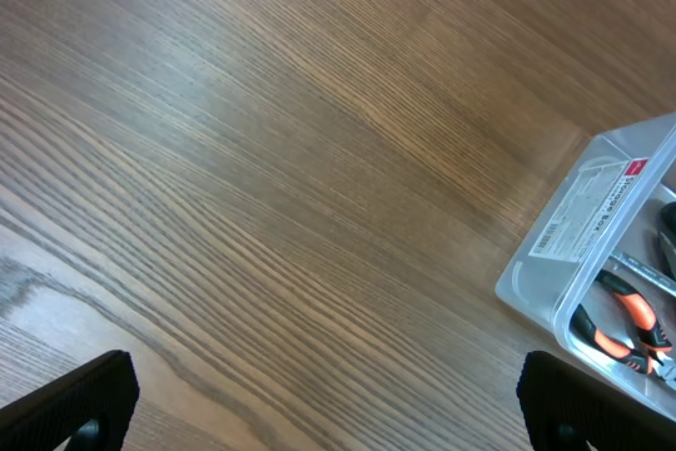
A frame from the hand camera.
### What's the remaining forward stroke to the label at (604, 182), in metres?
0.188 metres.

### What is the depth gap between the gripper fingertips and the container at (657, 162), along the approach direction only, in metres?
0.154 metres.

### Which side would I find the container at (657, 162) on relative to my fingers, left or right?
Right.

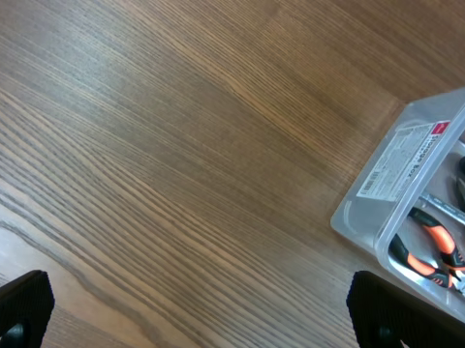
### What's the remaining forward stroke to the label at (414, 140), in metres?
0.187 metres.

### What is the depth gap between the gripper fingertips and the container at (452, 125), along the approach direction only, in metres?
0.155 metres.

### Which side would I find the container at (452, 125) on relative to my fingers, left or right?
Right.

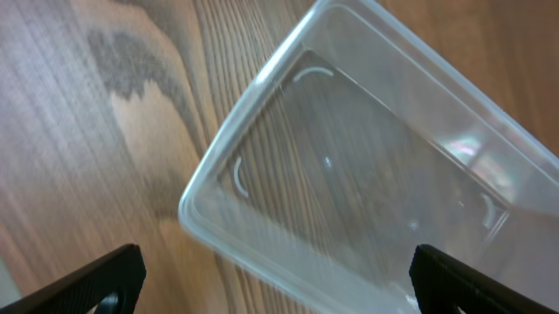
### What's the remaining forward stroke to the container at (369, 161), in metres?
0.191 metres.

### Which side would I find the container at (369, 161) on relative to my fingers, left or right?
Right.

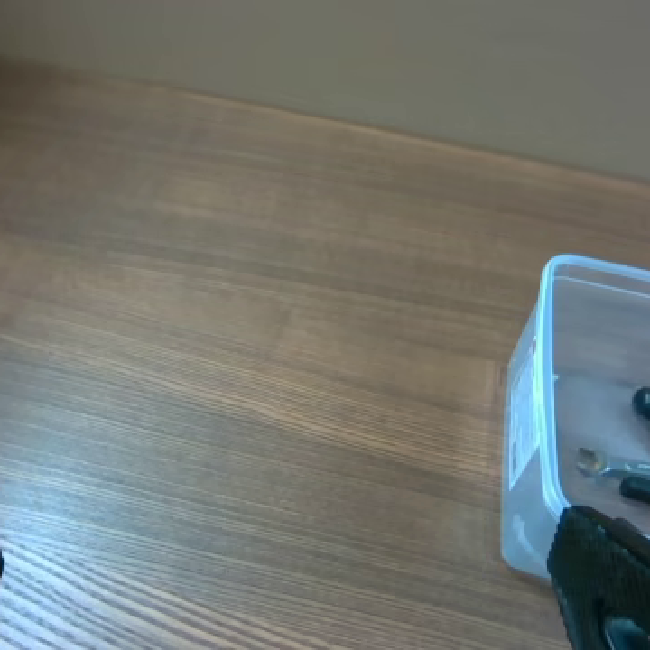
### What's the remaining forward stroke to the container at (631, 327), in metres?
0.280 metres.

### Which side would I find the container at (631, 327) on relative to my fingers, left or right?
Right.

